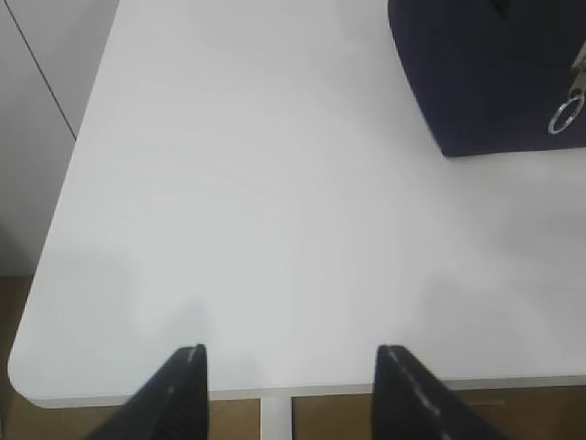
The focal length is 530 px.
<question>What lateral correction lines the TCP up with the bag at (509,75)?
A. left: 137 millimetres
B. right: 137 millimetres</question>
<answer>B. right: 137 millimetres</answer>
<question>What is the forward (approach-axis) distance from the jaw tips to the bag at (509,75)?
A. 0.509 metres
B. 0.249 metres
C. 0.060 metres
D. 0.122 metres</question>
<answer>B. 0.249 metres</answer>
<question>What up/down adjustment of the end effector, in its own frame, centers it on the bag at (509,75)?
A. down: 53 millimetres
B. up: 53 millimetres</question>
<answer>B. up: 53 millimetres</answer>
